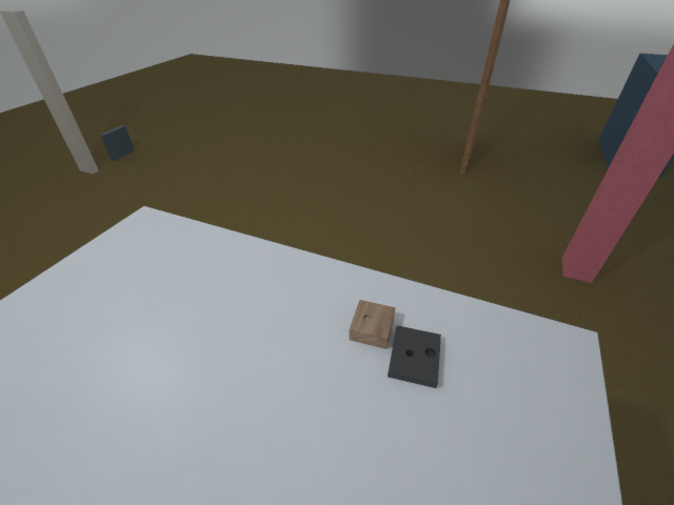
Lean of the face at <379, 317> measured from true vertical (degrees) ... 90
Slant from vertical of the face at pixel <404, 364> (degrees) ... 90
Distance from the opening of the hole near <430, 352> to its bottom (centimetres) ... 1
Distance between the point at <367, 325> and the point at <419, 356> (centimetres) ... 9
